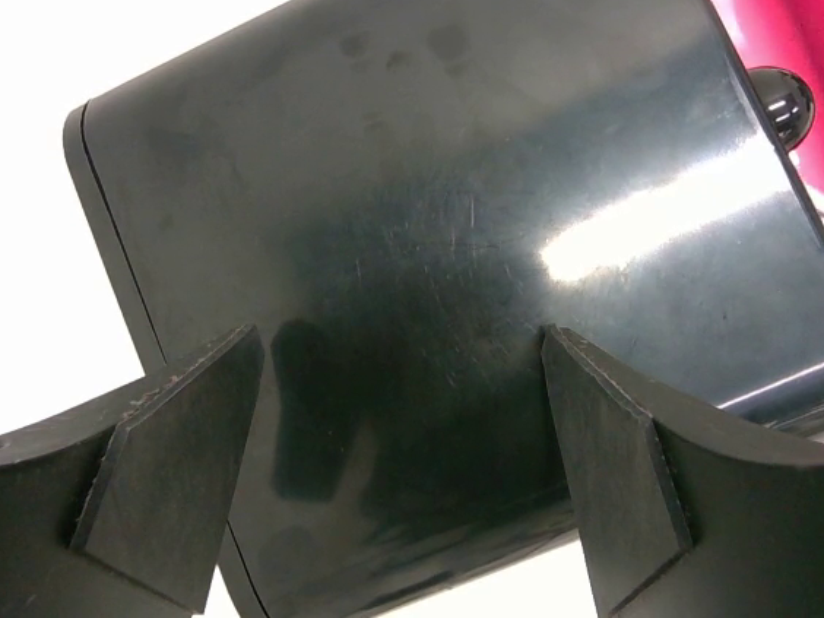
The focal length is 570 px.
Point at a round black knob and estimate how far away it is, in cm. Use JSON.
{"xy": [786, 95], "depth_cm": 17.2}
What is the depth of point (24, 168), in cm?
37.9
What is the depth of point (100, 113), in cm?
17.5
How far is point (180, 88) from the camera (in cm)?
17.1
